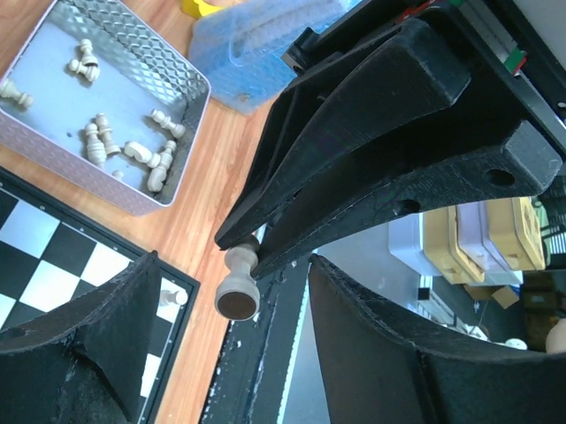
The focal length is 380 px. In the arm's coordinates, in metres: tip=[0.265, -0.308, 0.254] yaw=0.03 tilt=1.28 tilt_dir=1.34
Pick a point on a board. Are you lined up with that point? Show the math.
Board: pixel (3, 253)
Spot straight below the gripper: (46, 295)
Gap right in the image ≈ -0.042 m
Gap up in the image ≈ 0.027 m
Image right, in the arm's axes = (cos(yaw), sin(yaw)) = (cos(0.03), sin(0.03)) = (1.000, 0.030)
Image up, in the arm's axes = (-sin(yaw), cos(yaw)) = (-0.030, 1.000)
Move = gap right · image right + gap up · image up = -0.042 · (1.000, 0.030) + 0.027 · (-0.030, 1.000) = (-0.043, 0.026) m
New position = tip + move = (0.265, -0.308) + (-0.043, 0.026) = (0.222, -0.282) m
Distance to move = √((-0.043)² + 0.026²) = 0.050 m
Lined up (within 0.02 m)? 0.050 ≥ 0.02, so no
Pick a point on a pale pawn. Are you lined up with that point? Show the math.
Pale pawn: pixel (26, 101)
Spot straight below the gripper: (46, 295)
Gap right in the image ≈ -0.045 m
Gap up in the image ≈ 0.161 m
Image right, in the arm's axes = (cos(yaw), sin(yaw)) = (cos(0.03), sin(0.03)) = (1.000, 0.030)
Image up, in the arm's axes = (-sin(yaw), cos(yaw)) = (-0.030, 1.000)
Move = gap right · image right + gap up · image up = -0.045 · (1.000, 0.030) + 0.161 · (-0.030, 1.000) = (-0.050, 0.160) m
New position = tip + move = (0.265, -0.308) + (-0.050, 0.160) = (0.215, -0.148) m
Distance to move = √((-0.050)² + 0.160²) = 0.168 m
Lined up (within 0.02 m)? 0.168 ≥ 0.02, so no
